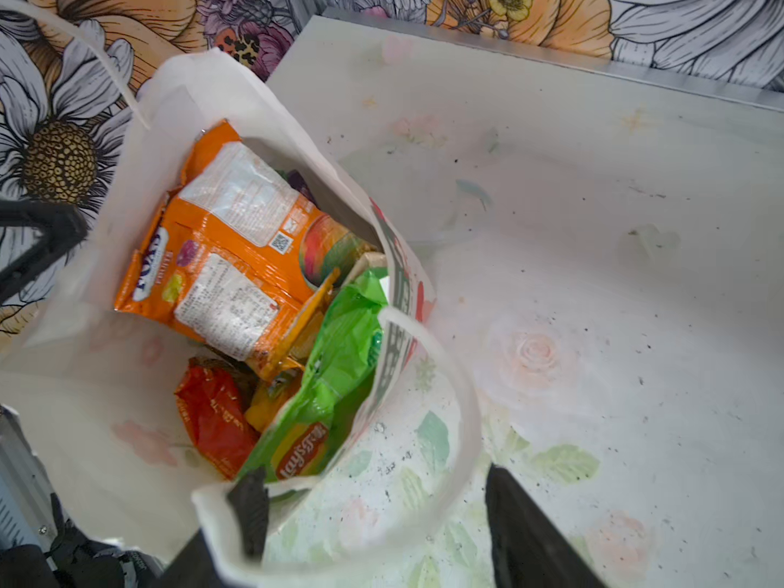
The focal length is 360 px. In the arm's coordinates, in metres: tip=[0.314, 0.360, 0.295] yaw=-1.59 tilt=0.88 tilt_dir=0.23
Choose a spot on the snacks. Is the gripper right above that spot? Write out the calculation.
Snacks: pixel (259, 319)
Where the gripper would land: (457, 451)
Error right in the image: about -0.104 m
Error up in the image: about 0.078 m
Image right, in the arm's axes = (cos(yaw), sin(yaw)) = (cos(-1.59), sin(-1.59)) = (-0.019, -1.000)
Image up, in the arm's axes = (-sin(yaw), cos(yaw)) = (1.000, -0.019)
Move = error right * image right + error up * image up = -0.104 * (-0.019, -1.000) + 0.078 * (1.000, -0.019) = (0.080, 0.103) m
New position = tip + move = (0.314, 0.360) + (0.080, 0.103) = (0.394, 0.463) m
Length of the move = sqrt(0.080^2 + 0.103^2) = 0.130 m
Lined up (within 0.02 m)? 0.130 >= 0.02, so no
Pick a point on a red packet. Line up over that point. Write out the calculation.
Red packet: pixel (213, 416)
Where the gripper would land: (457, 451)
Error right in the image: about -0.141 m
Error up in the image: about 0.025 m
Image right, in the arm's axes = (cos(yaw), sin(yaw)) = (cos(-1.59), sin(-1.59)) = (-0.019, -1.000)
Image up, in the arm's axes = (-sin(yaw), cos(yaw)) = (1.000, -0.019)
Move = error right * image right + error up * image up = -0.141 * (-0.019, -1.000) + 0.025 * (1.000, -0.019) = (0.028, 0.141) m
New position = tip + move = (0.314, 0.360) + (0.028, 0.141) = (0.342, 0.501) m
Length of the move = sqrt(0.028^2 + 0.141^2) = 0.144 m
Lined up already (within 0.02 m)? 0.144 >= 0.02, so no
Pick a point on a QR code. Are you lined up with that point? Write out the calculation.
QR code: pixel (280, 242)
Where the gripper would land: (457, 451)
Error right in the image: about -0.087 m
Error up in the image: about 0.122 m
Image right, in the arm's axes = (cos(yaw), sin(yaw)) = (cos(-1.59), sin(-1.59)) = (-0.019, -1.000)
Image up, in the arm's axes = (-sin(yaw), cos(yaw)) = (1.000, -0.019)
Move = error right * image right + error up * image up = -0.087 * (-0.019, -1.000) + 0.122 * (1.000, -0.019) = (0.124, 0.085) m
New position = tip + move = (0.314, 0.360) + (0.124, 0.085) = (0.438, 0.445) m
Length of the move = sqrt(0.124^2 + 0.085^2) = 0.150 m
Lined up (within 0.02 m)? 0.150 >= 0.02, so no
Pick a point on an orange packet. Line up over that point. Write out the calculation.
Orange packet: pixel (226, 274)
Where the gripper would land: (457, 451)
Error right in the image: about -0.124 m
Error up in the image: about 0.105 m
Image right, in the arm's axes = (cos(yaw), sin(yaw)) = (cos(-1.59), sin(-1.59)) = (-0.019, -1.000)
Image up, in the arm's axes = (-sin(yaw), cos(yaw)) = (1.000, -0.019)
Move = error right * image right + error up * image up = -0.124 * (-0.019, -1.000) + 0.105 * (1.000, -0.019) = (0.107, 0.122) m
New position = tip + move = (0.314, 0.360) + (0.107, 0.122) = (0.421, 0.482) m
Length of the move = sqrt(0.107^2 + 0.122^2) = 0.162 m
Lined up already (within 0.02 m)? 0.162 >= 0.02, so no
